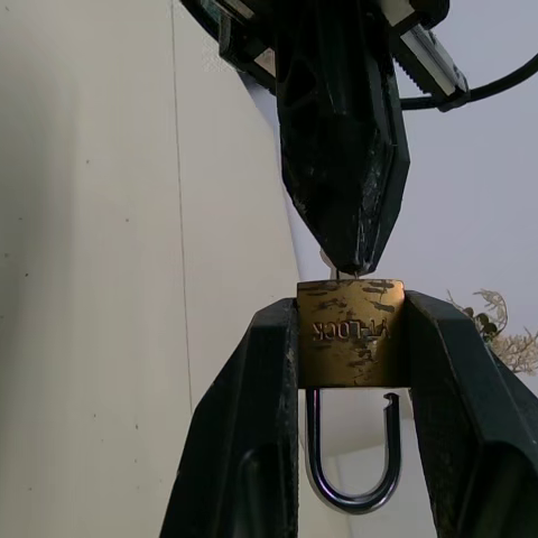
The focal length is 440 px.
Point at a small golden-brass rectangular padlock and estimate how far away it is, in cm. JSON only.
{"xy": [350, 318], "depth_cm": 9.3}
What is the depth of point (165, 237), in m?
0.362
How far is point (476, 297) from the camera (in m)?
0.603
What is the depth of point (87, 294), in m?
0.258
